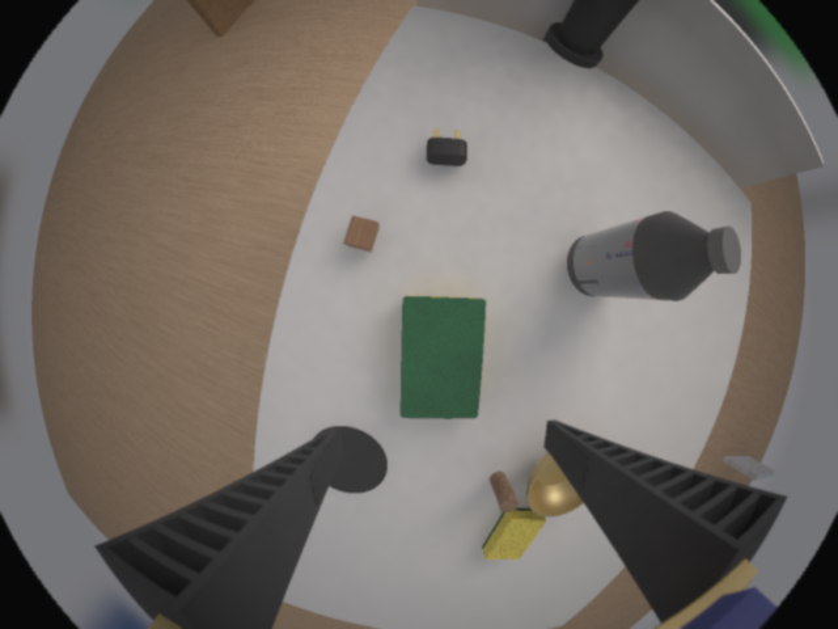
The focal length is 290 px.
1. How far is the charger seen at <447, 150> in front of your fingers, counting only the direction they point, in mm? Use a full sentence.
Counting only the direction the gripper points, the charger seen at <447, 150> is ahead of the jaw tips by 135 millimetres.
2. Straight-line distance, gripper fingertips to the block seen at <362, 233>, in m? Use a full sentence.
The gap from the gripper tips to the block seen at <362, 233> is around 0.199 metres.
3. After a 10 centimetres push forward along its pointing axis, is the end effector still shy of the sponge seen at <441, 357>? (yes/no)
Yes.
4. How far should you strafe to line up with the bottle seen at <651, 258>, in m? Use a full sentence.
The side-to-side move that centers the gripper on the bottle seen at <651, 258> is 0.148 metres right.
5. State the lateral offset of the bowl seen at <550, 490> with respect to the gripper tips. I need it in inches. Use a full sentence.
Relative to the jaws, the side-to-side position of the bowl seen at <550, 490> is 6.0 inches right.
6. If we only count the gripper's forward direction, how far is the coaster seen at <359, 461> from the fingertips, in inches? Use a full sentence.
Moving straight along its axis, the tool tip reaches the level of the coaster seen at <359, 461> after 6.6 inches.
